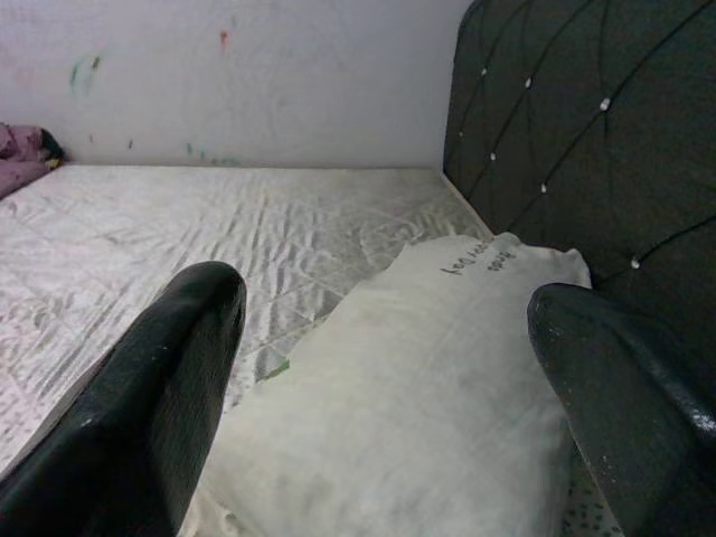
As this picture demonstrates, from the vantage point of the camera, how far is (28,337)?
0.709m

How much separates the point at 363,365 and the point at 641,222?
1.435 feet

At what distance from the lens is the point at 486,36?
1.141 meters

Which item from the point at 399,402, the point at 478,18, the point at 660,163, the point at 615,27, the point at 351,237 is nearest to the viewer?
the point at 399,402

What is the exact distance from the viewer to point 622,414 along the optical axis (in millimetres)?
73

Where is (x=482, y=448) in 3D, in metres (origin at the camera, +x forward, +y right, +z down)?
(0.379, 0.103, 0.152)

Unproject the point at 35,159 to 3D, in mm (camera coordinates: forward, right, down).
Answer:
(1355, -968, -322)

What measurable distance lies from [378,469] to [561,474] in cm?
16.7

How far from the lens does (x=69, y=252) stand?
37.50 inches

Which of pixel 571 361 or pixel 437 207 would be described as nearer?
pixel 571 361

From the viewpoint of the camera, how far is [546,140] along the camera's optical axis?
0.849 meters

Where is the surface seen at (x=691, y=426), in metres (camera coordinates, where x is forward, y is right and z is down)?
(0.060, 0.044, 0.021)

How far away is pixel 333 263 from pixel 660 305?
0.580 m

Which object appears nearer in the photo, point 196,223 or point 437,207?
point 196,223

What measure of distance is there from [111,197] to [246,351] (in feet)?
2.613

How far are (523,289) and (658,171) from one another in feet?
0.755

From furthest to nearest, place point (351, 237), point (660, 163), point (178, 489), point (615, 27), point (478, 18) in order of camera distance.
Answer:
1. point (478, 18)
2. point (351, 237)
3. point (615, 27)
4. point (660, 163)
5. point (178, 489)

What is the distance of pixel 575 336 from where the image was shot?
8.6cm

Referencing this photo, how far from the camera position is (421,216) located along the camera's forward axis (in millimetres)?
1186

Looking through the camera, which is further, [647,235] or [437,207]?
[437,207]

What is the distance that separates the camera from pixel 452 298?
1.798 ft

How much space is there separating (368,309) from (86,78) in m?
1.323

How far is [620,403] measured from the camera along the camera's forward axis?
7.3 centimetres
